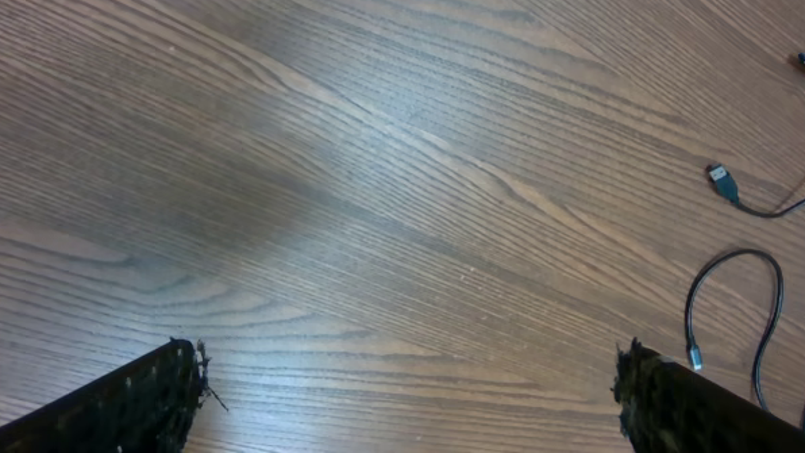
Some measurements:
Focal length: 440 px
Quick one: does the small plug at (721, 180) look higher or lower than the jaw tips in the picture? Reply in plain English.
The small plug at (721, 180) is higher in the picture.
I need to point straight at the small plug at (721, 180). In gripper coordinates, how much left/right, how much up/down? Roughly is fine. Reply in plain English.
The alignment correction needed for the small plug at (721, 180) in the gripper frame is 30 centimeters right and 9 centimeters down.
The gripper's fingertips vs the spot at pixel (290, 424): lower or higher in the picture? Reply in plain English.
In the picture, the gripper's fingertips appear higher than the spot at pixel (290, 424).
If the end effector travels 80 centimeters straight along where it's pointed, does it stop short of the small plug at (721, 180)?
Nope
